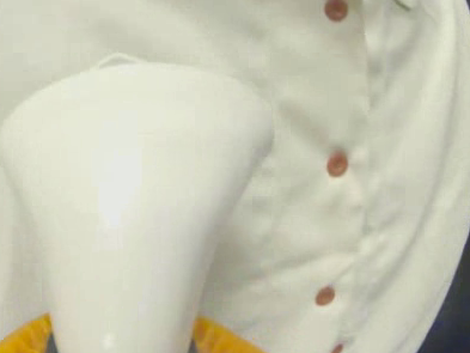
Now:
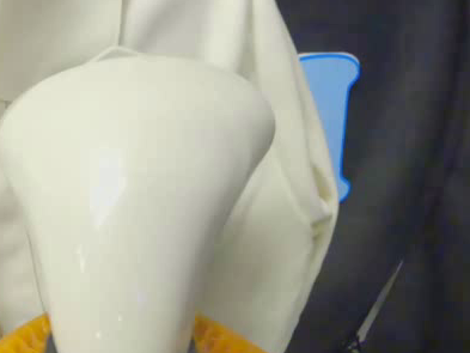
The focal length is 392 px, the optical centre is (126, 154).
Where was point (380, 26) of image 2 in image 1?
hidden
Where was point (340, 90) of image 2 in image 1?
hidden
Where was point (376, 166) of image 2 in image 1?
hidden
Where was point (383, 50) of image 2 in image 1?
hidden
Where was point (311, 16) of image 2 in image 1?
hidden
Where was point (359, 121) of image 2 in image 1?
hidden
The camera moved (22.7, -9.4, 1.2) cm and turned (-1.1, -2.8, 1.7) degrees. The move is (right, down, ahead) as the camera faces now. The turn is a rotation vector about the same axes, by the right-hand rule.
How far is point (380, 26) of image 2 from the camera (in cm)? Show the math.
Same point in image 1: hidden, so can't triangulate
Depth: about 52.8 cm
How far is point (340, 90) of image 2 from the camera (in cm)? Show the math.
Same point in image 1: hidden, so can't triangulate
Depth: about 53.8 cm
